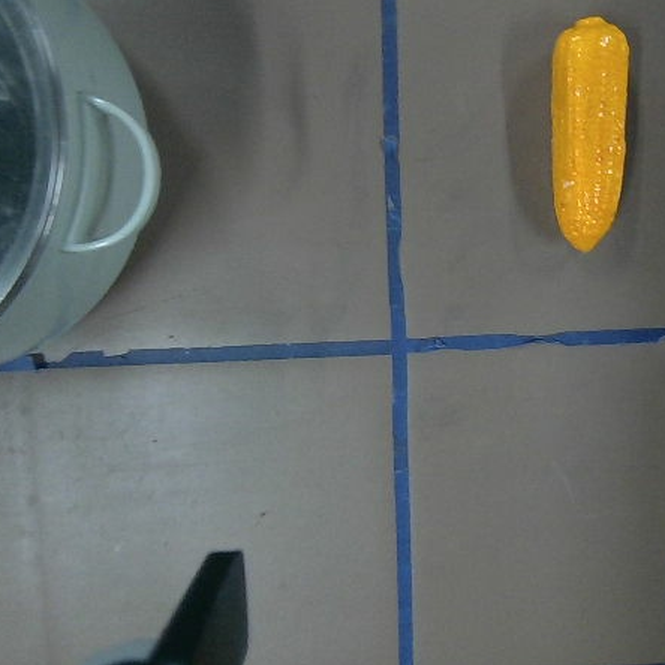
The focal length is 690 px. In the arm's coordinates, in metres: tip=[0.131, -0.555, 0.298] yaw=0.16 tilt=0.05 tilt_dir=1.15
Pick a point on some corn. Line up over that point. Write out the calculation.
Corn: pixel (592, 53)
Where the gripper would land: (407, 378)
Offset right in the picture ≈ 0.107 m
Offset up in the picture ≈ 0.194 m
Picture right, in the arm's axes = (cos(yaw), sin(yaw)) = (cos(0.16), sin(0.16)) = (0.987, 0.159)
Picture up, in the arm's axes = (-sin(yaw), cos(yaw)) = (-0.159, 0.987)
Move = offset right * picture right + offset up * picture up = 0.107 * (0.987, 0.159) + 0.194 * (-0.159, 0.987) = (0.075, 0.208) m
Goal = tip + move = (0.131, -0.555) + (0.075, 0.208) = (0.206, -0.347) m
Length of the move = sqrt(0.075^2 + 0.208^2) = 0.221 m
Lined up already (within 0.02 m)? 0.221 >= 0.02, so no
